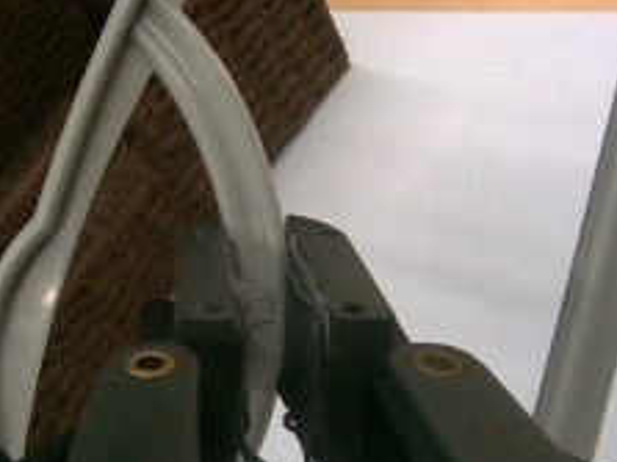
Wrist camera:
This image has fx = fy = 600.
Operator: the spot at (333,410) further than 13 cm from cam
Robot: No.
Operator: Report the point-to-point distance between the spot at (427,261) and the spot at (538,34). In centimeters, please. Digits only.
Robot: 14.4
Operator: How big is the depth gap between the spot at (538,34) and the spot at (427,261) (centimeters)? Digits only.
Robot: 5.1
